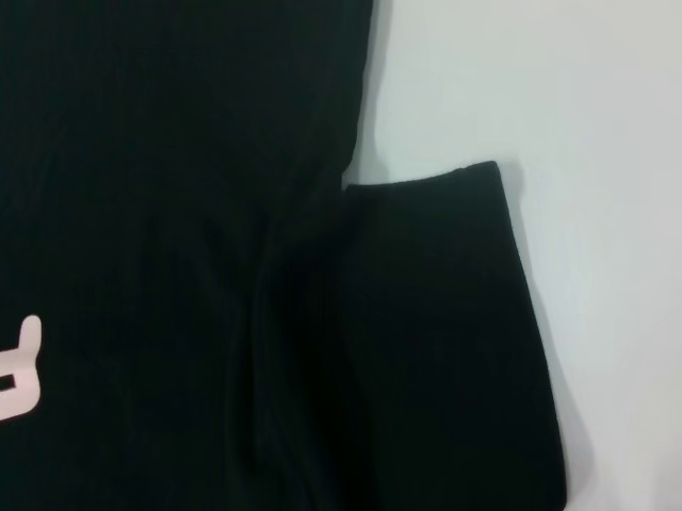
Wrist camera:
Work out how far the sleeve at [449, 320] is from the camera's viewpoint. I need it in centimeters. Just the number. 23.8
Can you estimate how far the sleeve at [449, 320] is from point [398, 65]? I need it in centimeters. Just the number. 11.9
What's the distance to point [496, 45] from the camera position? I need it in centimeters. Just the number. 27.1
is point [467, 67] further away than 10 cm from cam yes
